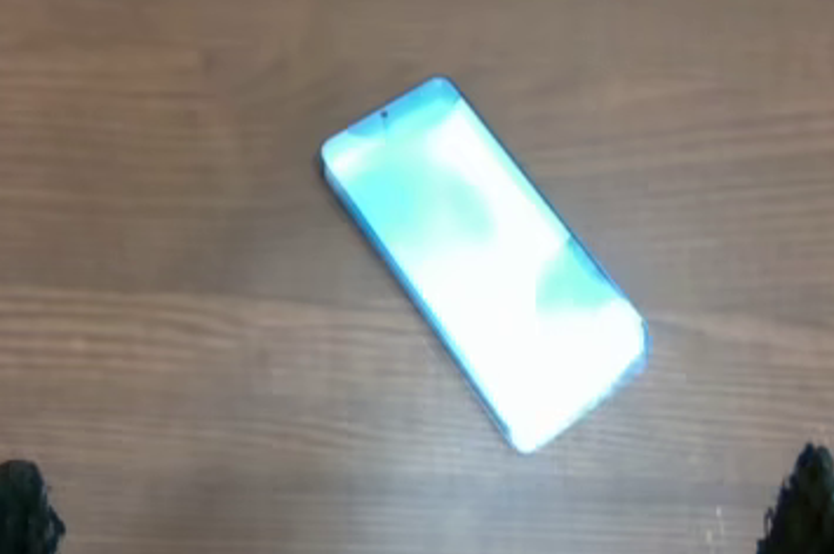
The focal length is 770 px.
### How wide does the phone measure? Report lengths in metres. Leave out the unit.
0.075

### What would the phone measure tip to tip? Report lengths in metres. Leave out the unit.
0.161

